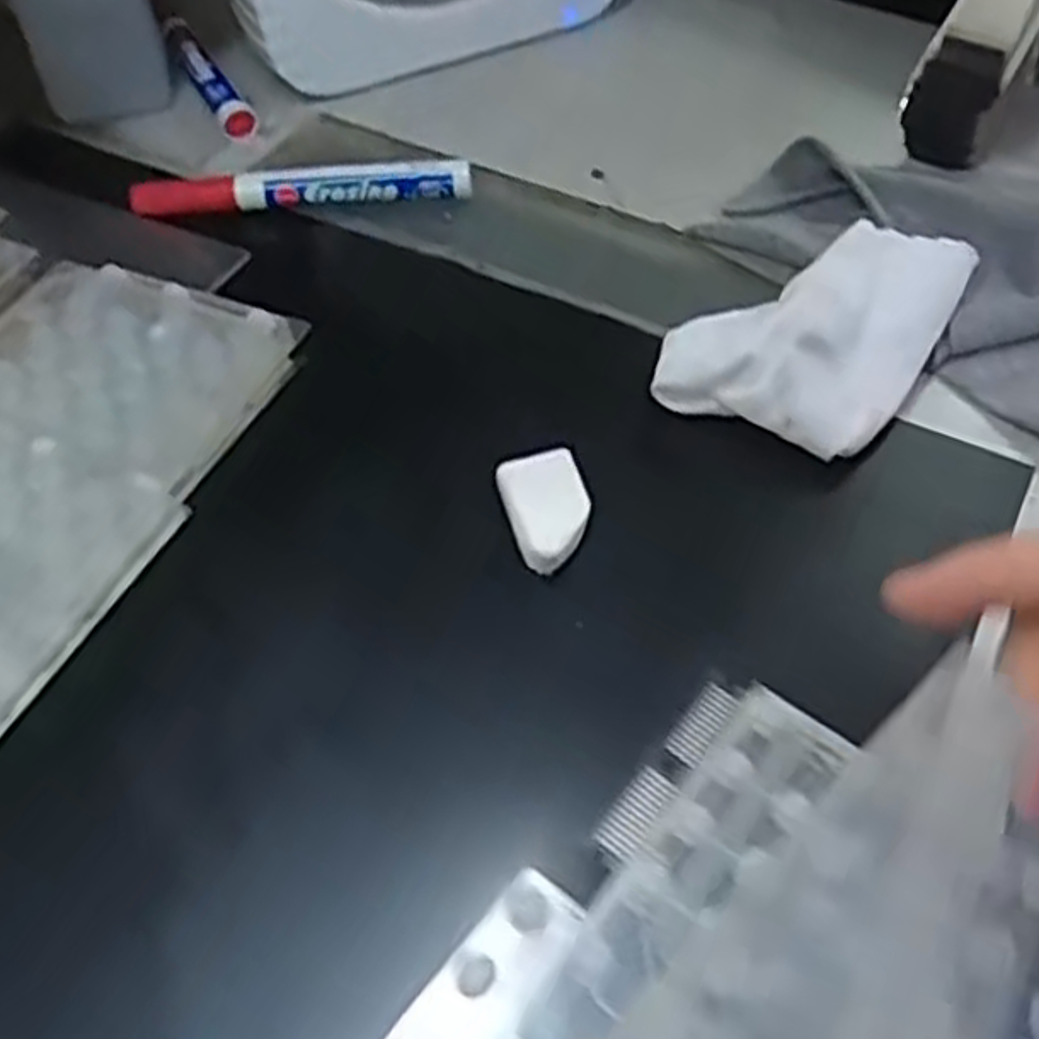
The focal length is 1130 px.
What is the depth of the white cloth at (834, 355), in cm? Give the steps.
Edges: (667, 332), (901, 407)
Physical size parallel to the image plane ≈ 8.9 cm
Apparent size = sqrt((901 - 667)^2 + (407 - 332)^2) = 246 px
Depth = focal length * physical size / apparent size = 1130 * 8.9 / 246 = 40.9 cm
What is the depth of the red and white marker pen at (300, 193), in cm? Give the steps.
Edges: (128, 197), (473, 177)
Physical size parallel to the image plane ≈ 14.7 cm
Apparent size = sqrt((473 - 128)^2 + (197 - 177)^2) = 346 px
Depth = focal length * physical size / apparent size = 1130 * 14.7 / 346 = 48.0 cm
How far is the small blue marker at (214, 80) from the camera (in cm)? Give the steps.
Edges: (167, 19), (250, 137)
Physical size parallel to the image plane ≈ 7.0 cm
Apparent size = sqrt((250 - 167)^2 + (137 - 19)^2) = 144 px
Depth = focal length * physical size / apparent size = 1130 * 7.0 / 144 = 54.9 cm
